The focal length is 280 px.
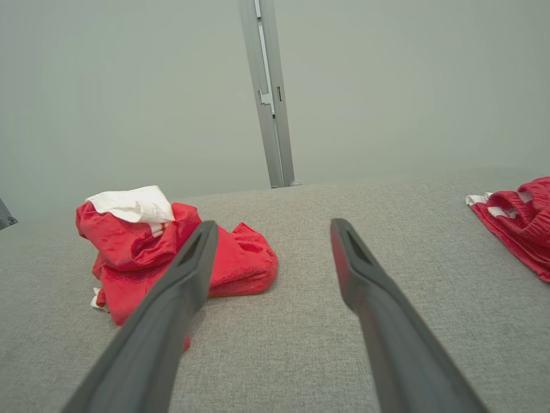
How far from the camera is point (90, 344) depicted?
247 mm

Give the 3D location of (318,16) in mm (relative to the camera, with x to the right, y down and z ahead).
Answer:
(80, -352, 519)

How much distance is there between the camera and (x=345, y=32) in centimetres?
52.7

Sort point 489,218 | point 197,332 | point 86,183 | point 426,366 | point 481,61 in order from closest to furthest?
1. point 426,366
2. point 197,332
3. point 489,218
4. point 481,61
5. point 86,183

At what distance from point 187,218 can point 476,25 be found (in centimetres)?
59.7

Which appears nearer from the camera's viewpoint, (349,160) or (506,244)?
(506,244)

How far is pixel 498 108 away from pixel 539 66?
3.58 inches

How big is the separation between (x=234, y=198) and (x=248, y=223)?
3.78 inches

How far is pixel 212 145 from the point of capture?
666 millimetres

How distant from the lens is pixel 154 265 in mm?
253

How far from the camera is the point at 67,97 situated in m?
0.65

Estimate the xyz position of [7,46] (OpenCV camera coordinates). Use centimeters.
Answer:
(-63.1, -37.9, 60.4)

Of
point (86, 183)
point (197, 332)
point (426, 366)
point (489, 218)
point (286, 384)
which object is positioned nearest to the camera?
point (426, 366)

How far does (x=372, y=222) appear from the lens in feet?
1.13

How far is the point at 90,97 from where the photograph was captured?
644 millimetres

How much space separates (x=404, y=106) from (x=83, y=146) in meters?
0.78

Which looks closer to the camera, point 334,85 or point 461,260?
point 461,260

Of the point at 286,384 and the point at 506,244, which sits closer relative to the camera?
the point at 286,384

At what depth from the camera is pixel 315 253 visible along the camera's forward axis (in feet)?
1.01

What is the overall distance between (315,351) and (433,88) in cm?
55.5

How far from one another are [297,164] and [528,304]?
19.72 inches

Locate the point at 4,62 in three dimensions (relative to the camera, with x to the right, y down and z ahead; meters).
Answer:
(-0.656, -0.350, 0.624)

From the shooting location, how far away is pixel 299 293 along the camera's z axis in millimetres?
262
